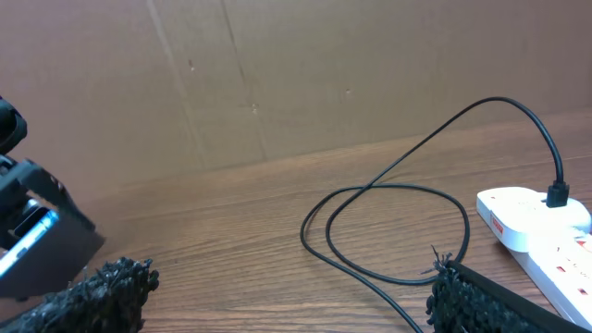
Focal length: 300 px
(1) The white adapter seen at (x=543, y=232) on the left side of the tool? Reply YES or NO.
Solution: NO.
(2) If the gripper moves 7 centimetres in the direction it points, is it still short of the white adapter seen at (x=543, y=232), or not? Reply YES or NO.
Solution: YES.
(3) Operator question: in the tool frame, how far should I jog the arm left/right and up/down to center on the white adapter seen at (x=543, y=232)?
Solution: 21.3 centimetres right, 8.7 centimetres down.
